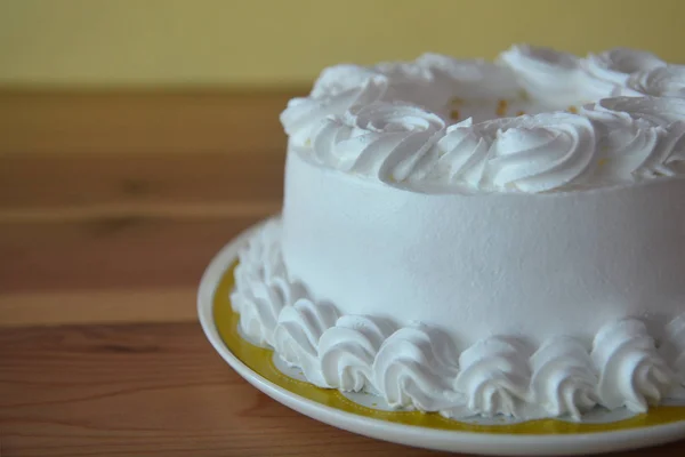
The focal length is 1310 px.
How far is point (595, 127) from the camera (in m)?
0.437
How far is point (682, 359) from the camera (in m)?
0.439
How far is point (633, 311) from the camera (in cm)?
44.3
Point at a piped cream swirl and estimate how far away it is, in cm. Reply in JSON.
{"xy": [379, 139], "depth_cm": 44.6}
